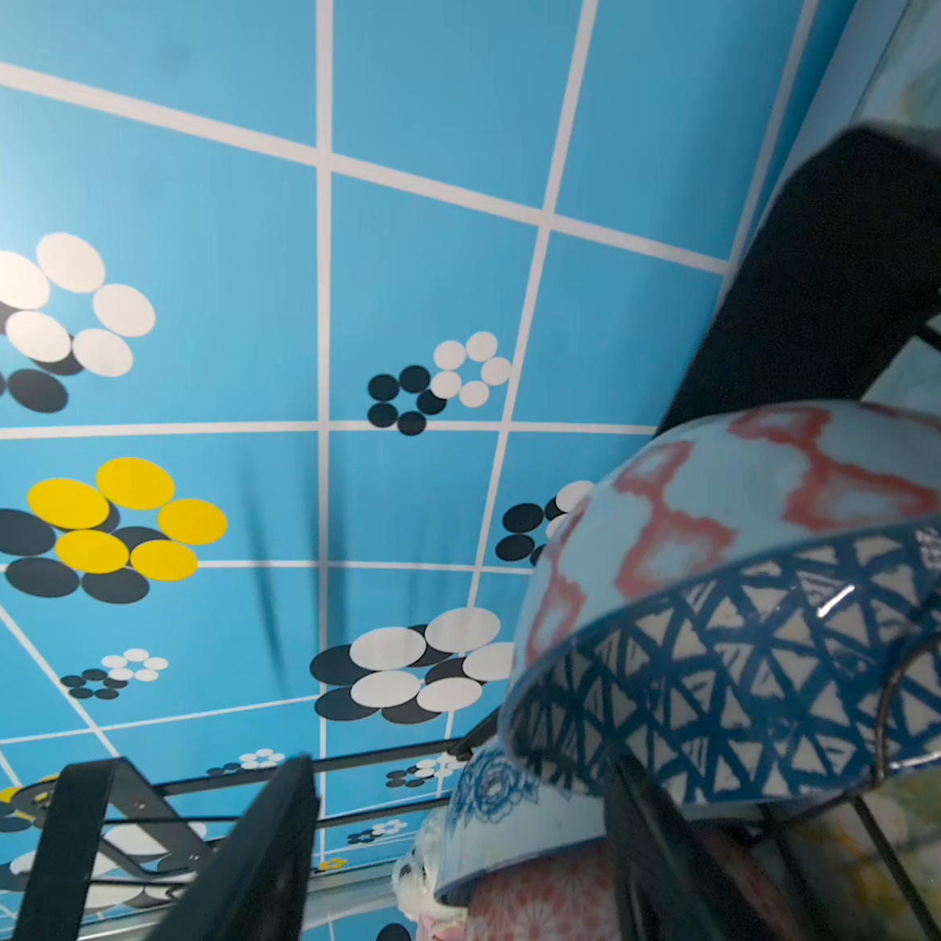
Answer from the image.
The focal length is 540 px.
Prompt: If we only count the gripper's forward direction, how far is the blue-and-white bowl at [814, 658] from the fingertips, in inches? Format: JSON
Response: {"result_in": 1.9}

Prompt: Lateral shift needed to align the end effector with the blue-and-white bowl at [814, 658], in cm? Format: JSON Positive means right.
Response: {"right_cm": 9.8}

